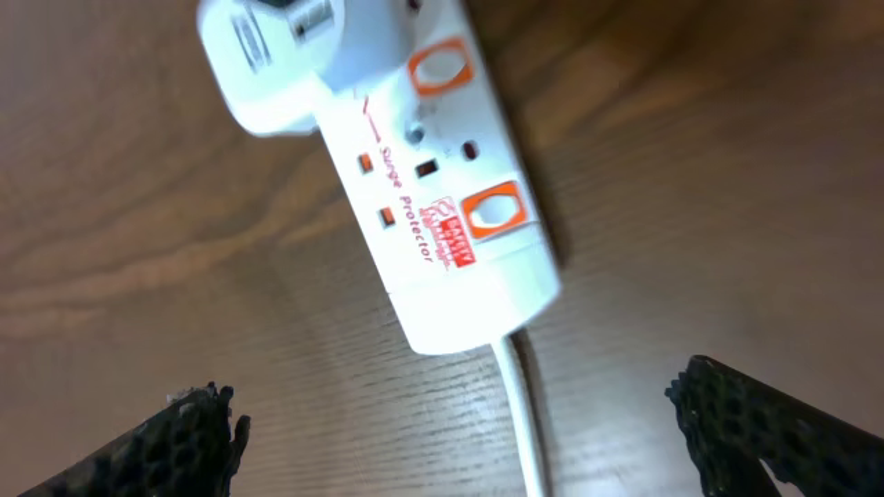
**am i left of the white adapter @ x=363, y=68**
No.

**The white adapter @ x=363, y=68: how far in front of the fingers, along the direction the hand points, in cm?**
Something like 7.6 cm.

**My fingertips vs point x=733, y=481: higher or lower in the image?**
The fingertips are higher in the image.

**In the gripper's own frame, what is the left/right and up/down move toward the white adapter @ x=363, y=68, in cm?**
Shift 2.3 cm to the left and 6.4 cm up.

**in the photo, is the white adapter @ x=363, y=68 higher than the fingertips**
Yes.

